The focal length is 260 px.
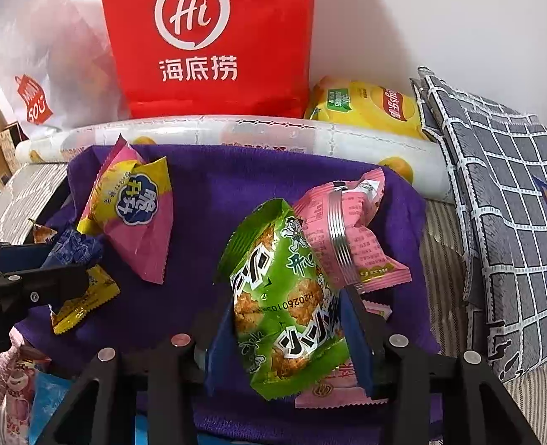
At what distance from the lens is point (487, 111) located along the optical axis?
8.64 inches

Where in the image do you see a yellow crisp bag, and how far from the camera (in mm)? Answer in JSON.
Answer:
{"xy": [368, 108], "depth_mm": 258}

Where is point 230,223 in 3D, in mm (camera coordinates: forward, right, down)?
(207, -35, 1)

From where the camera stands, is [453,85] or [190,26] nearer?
[190,26]

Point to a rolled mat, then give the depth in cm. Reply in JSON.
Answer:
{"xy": [242, 134], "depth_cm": 21.9}

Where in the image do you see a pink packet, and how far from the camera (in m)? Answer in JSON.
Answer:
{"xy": [347, 230], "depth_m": 0.142}

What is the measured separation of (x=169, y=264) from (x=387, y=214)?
0.561 ft

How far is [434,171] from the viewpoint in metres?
0.202

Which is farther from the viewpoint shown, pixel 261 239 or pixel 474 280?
pixel 474 280

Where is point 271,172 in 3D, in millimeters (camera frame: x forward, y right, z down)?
(222, -2, -44)

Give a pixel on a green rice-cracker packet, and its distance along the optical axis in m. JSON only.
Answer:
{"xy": [284, 296], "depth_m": 0.097}

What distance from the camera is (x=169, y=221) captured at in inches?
7.44

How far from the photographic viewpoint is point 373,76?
297 millimetres

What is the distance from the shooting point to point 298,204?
181 millimetres

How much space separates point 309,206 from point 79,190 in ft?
0.780

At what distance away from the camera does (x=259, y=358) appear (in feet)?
0.313

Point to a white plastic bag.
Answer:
(42, 49)

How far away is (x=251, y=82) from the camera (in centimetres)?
22.8

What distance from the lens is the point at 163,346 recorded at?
0.074m

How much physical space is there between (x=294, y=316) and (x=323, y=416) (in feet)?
0.234

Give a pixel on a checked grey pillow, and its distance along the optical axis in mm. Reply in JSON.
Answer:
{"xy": [509, 200], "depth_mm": 168}

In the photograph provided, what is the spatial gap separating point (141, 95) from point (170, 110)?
1.85 inches

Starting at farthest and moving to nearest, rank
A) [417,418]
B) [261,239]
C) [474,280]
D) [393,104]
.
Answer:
[393,104] > [474,280] > [261,239] > [417,418]
